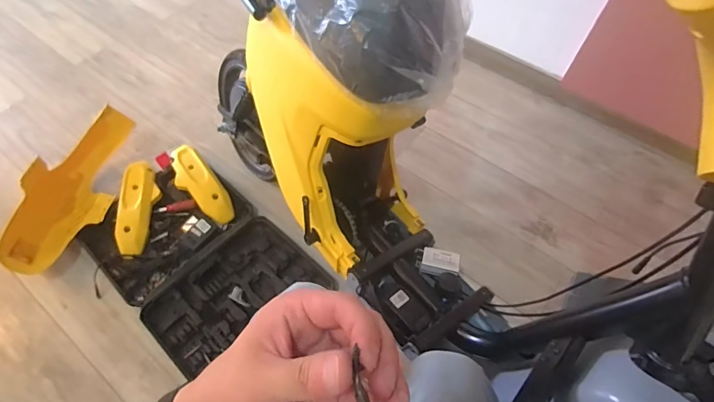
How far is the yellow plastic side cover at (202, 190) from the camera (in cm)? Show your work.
Edge pixels: (171, 151), (230, 221)
Real span ≈ 28.1 cm
Span in pixels = sqrt((230 - 171)^2 + (221 - 151)^2) = 92 px
Focal length ≈ 410 px
Depth = focal length * real span / span in pixels = 410 * 28.1 / 92 = 125.2 cm
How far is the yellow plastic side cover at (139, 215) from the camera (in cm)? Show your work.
Edge pixels: (145, 161), (126, 258)
Real span ≈ 28.9 cm
Span in pixels = sqrt((145 - 126)^2 + (258 - 161)^2) = 99 px
Depth = focal length * real span / span in pixels = 410 * 28.9 / 99 = 119.7 cm
